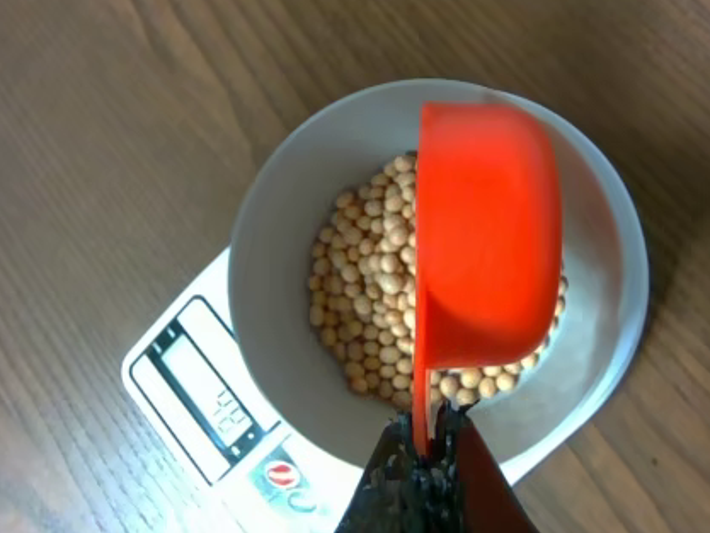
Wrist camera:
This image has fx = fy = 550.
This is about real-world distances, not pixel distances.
distance from pixel (700,462) to pixel (164,465) ... 9 in
viewer distance to pixel (133,229) ... 11 in
pixel (683,416) camera distance ... 8 in
distance from pixel (334,503) to pixel (693,218) ... 7 in
